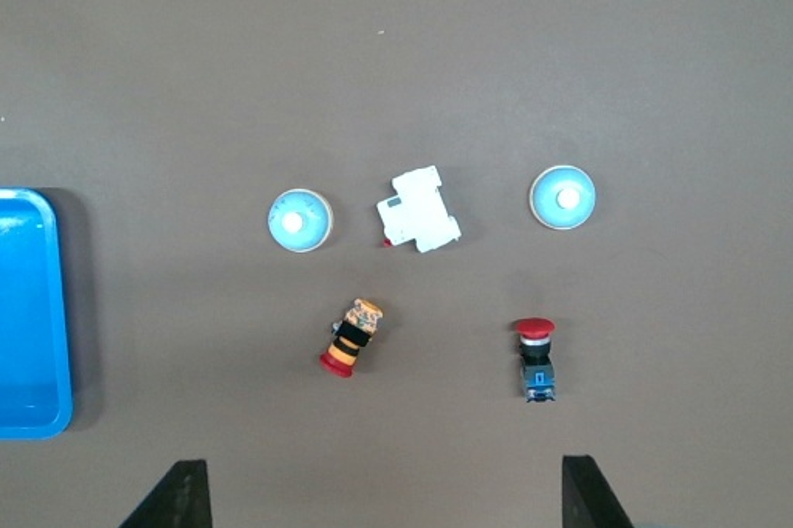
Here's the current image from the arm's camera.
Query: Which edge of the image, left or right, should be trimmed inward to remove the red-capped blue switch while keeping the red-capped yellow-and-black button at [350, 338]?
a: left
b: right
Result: b: right
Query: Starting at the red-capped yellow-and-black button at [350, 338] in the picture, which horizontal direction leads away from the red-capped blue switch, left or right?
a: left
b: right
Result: a: left
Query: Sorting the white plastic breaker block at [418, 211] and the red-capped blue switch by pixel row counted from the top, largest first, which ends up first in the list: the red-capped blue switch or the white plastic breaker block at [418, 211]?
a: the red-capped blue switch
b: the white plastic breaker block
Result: a: the red-capped blue switch
